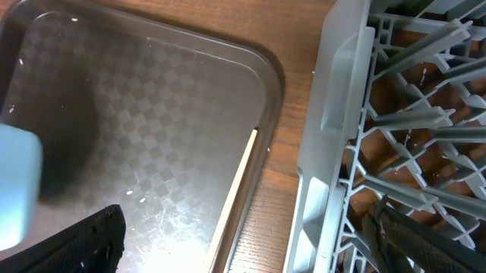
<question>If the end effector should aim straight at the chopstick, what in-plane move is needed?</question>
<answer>Left by 1.0 in, then down by 5.0 in</answer>
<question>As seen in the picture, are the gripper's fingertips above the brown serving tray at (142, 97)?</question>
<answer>No</answer>
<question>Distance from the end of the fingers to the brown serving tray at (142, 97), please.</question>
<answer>Approx. 7.9 in</answer>
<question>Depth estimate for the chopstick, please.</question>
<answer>Approx. 9.6 in</answer>
